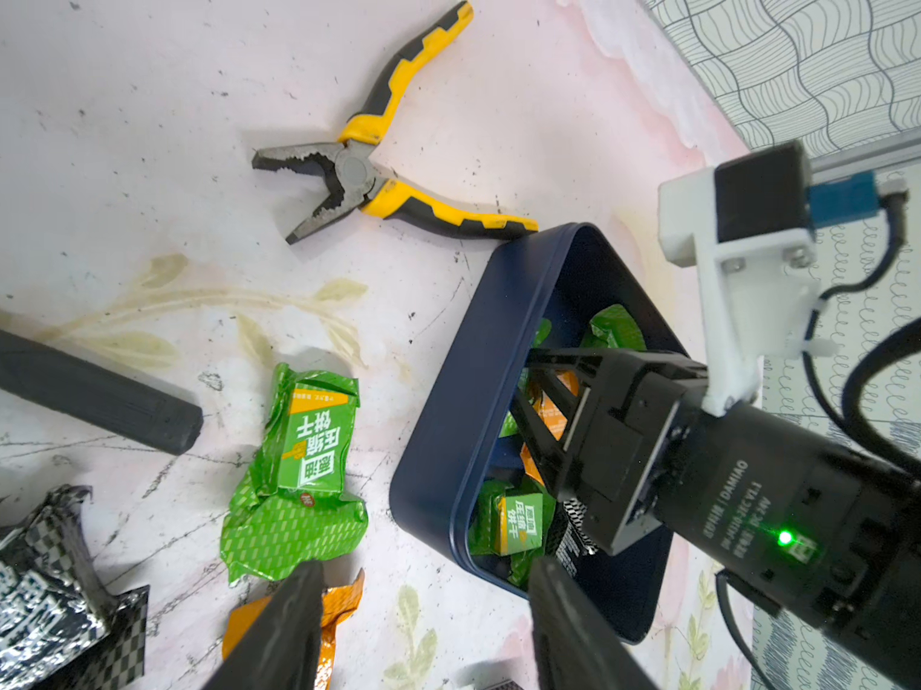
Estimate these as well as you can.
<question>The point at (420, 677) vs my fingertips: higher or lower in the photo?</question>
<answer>lower</answer>
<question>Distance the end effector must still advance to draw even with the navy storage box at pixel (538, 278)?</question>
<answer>about 14.4cm</answer>
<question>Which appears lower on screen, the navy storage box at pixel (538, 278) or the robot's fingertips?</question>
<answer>the robot's fingertips</answer>
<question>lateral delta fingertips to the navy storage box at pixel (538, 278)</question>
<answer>right: 5.8cm</answer>
